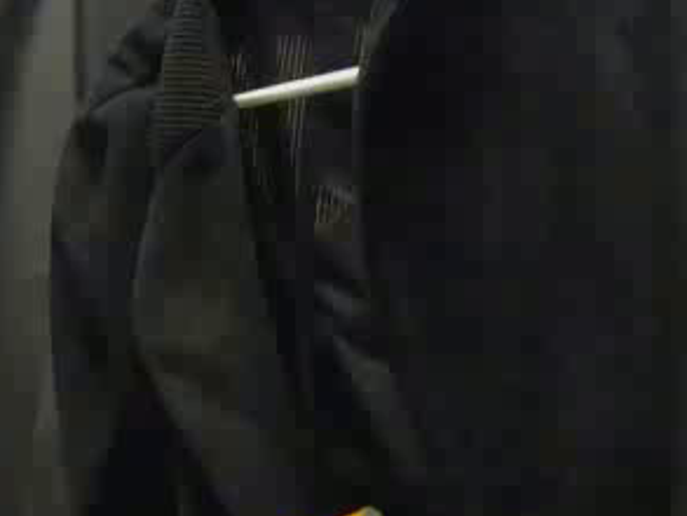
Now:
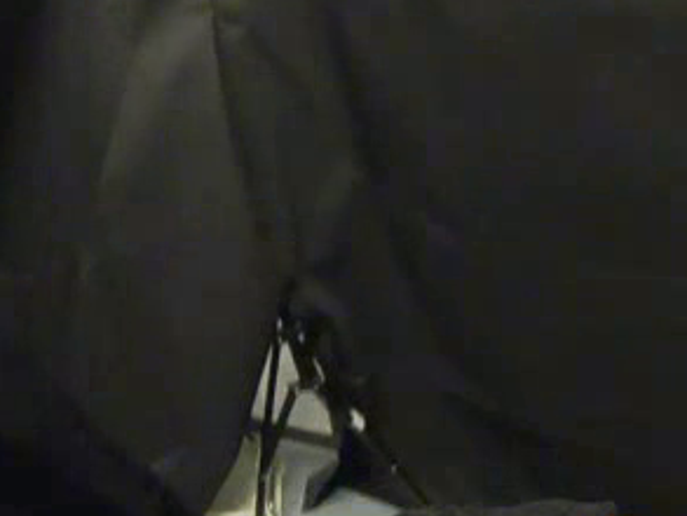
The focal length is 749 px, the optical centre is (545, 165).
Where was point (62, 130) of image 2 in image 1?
out of view
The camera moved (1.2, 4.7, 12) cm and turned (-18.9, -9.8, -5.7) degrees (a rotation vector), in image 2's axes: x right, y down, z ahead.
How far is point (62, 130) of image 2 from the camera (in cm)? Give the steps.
Same point in image 1: out of view, so can't triangulate
Depth ≈ 87.6 cm
